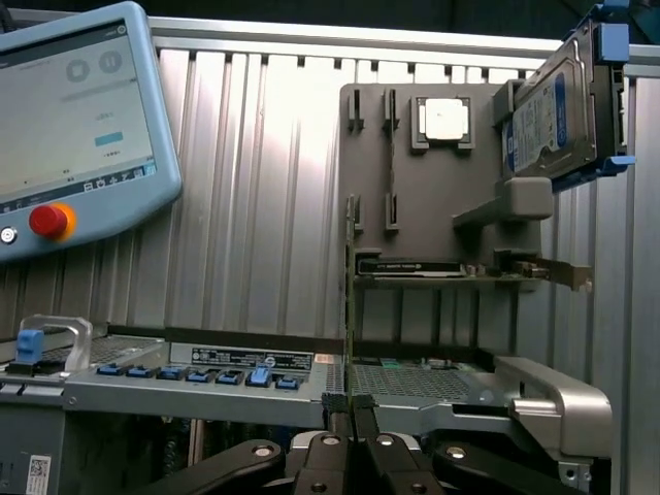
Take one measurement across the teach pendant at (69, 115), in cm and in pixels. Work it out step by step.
Physical size ≈ 22.8 cm
Endpoints: (49, 20), (95, 239)
Apparent size = √((95 − 49)² + (239 − 20)²) = 224 px
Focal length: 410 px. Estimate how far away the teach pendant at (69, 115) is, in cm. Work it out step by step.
Depth = focal length × physical size ÷ apparent size = 410 × 22.8 ÷ 224 = 41.7 cm
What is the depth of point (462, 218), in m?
0.392
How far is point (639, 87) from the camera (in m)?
0.436
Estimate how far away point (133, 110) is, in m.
0.397
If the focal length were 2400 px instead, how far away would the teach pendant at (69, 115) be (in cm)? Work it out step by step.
Depth = focal length × physical size ÷ apparent size = 2400 × 22.8 ÷ 224 = 244.3 cm
